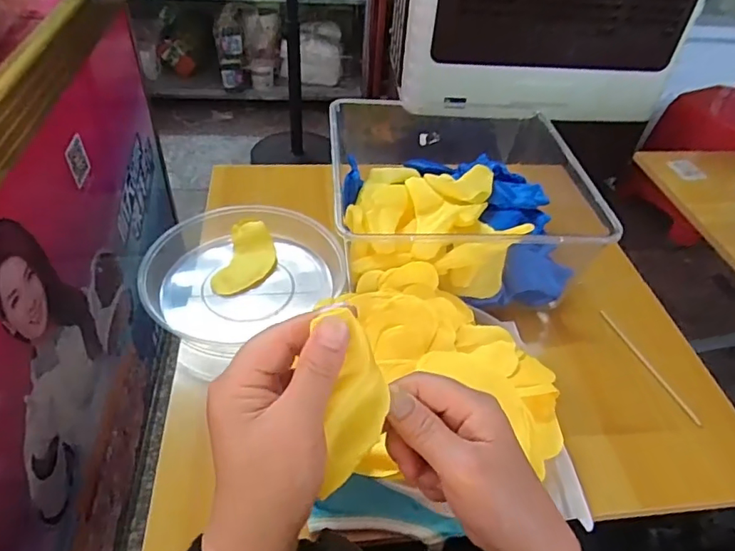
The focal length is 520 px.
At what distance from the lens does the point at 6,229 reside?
53.2 centimetres

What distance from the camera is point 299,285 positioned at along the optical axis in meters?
0.649

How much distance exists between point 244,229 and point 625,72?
41.11 inches

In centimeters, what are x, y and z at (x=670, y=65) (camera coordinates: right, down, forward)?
(71.6, -49.7, 121.6)

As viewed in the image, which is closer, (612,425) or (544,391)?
(544,391)

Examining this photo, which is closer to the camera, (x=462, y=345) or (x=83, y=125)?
(x=462, y=345)

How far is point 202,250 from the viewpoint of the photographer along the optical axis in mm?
671

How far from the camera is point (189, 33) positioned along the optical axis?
1765 millimetres

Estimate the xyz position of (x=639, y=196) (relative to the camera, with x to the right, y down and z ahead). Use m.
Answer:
(0.769, -0.223, 1.453)

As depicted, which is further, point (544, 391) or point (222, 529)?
point (544, 391)

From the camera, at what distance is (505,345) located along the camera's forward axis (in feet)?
1.659

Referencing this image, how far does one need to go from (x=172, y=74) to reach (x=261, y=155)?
0.527 m

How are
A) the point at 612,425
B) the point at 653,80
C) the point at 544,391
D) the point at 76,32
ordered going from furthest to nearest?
1. the point at 653,80
2. the point at 76,32
3. the point at 612,425
4. the point at 544,391

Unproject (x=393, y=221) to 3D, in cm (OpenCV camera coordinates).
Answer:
(2.9, -5.9, 56.5)

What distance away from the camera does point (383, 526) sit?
0.438 meters

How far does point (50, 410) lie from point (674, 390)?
2.328 feet

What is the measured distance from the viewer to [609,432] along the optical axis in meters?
0.526

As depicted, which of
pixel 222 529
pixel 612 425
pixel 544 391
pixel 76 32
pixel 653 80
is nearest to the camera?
pixel 222 529

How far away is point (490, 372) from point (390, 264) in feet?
0.515

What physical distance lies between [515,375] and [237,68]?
1.536 metres

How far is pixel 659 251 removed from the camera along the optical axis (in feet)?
4.850

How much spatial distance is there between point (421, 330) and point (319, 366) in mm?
252

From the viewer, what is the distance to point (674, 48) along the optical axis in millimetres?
1185
